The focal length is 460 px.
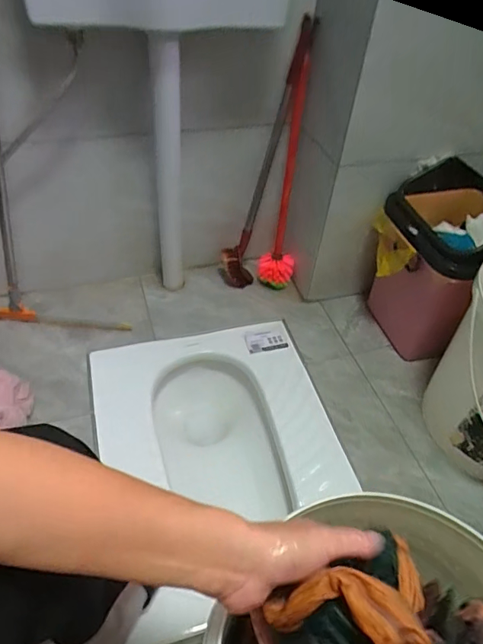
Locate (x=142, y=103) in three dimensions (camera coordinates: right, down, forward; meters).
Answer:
(-0.170, -0.378, 0.791)

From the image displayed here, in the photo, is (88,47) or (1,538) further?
(88,47)

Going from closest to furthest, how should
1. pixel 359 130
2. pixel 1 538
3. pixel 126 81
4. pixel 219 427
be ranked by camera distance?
pixel 1 538
pixel 126 81
pixel 359 130
pixel 219 427

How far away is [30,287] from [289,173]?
0.654 metres

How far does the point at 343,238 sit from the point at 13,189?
0.689m

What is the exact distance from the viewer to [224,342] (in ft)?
3.303

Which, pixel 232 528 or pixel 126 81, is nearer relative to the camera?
pixel 232 528

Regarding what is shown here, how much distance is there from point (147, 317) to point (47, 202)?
0.315 m

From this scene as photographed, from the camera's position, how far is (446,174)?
893mm

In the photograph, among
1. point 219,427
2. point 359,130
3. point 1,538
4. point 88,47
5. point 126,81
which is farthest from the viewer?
point 219,427

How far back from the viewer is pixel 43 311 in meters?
1.010

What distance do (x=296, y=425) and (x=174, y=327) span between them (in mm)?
349

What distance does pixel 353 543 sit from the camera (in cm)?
33.1

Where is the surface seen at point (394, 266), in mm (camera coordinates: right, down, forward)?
(296, -107, 888)

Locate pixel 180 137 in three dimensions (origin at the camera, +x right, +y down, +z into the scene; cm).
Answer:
(-12.0, -36.2, 89.8)

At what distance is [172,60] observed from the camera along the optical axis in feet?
2.310

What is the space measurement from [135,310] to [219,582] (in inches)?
31.56

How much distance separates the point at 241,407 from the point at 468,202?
632mm

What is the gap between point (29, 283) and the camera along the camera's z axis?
1.072m

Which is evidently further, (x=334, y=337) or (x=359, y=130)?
(x=334, y=337)

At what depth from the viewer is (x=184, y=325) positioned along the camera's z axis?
1.033 m

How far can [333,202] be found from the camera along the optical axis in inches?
36.66

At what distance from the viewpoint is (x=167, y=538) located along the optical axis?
28.8 centimetres
